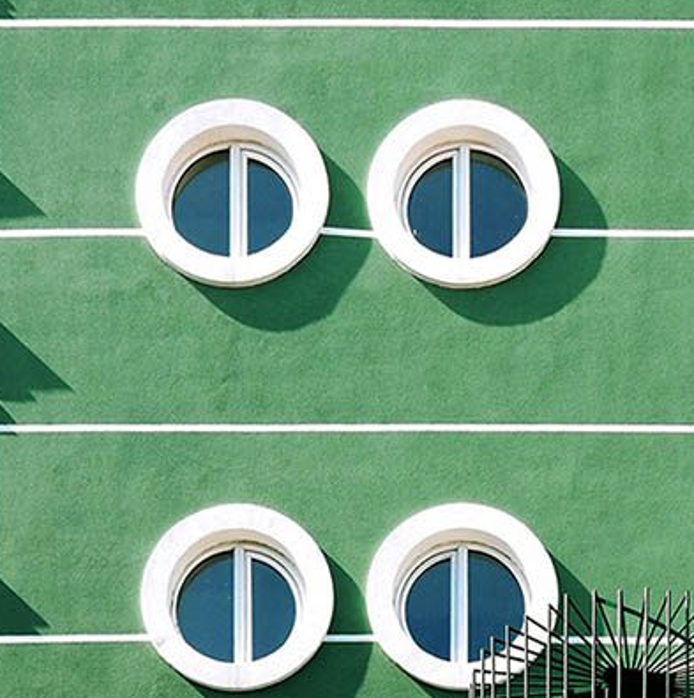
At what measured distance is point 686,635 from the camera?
1173 cm

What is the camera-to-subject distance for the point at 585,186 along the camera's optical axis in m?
14.3

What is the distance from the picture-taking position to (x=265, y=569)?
46.9 ft

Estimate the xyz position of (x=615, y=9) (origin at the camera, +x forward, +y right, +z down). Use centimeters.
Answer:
(1442, 162, -204)

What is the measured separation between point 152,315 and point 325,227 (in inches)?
45.7

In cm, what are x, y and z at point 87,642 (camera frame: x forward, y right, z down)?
(1403, -152, 172)

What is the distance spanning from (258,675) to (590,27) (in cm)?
435

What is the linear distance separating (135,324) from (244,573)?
162 cm

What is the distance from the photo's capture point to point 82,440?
46.5 ft

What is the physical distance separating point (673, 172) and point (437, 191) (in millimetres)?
1428

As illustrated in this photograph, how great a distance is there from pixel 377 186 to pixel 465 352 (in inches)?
44.2

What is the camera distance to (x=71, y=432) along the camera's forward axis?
1419 centimetres

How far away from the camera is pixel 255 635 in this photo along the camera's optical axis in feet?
46.6

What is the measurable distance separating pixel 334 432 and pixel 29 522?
1.88 metres

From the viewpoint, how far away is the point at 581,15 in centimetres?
1443

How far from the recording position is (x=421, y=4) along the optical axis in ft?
47.3

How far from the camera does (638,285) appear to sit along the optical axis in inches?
562

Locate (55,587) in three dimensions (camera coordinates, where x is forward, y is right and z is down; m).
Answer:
(14.08, -1.71, 1.40)
